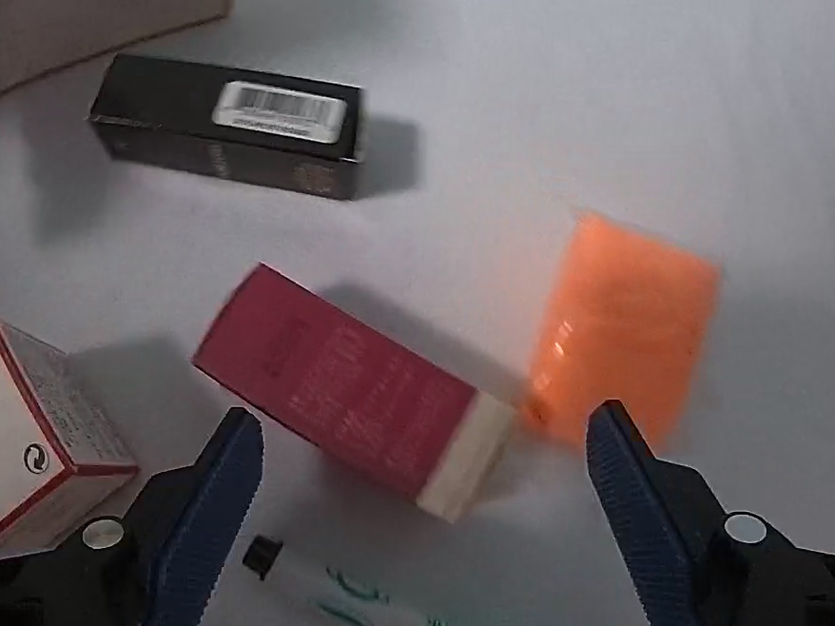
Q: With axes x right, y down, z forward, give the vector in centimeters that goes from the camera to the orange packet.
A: 4.8, 1.7, 14.1
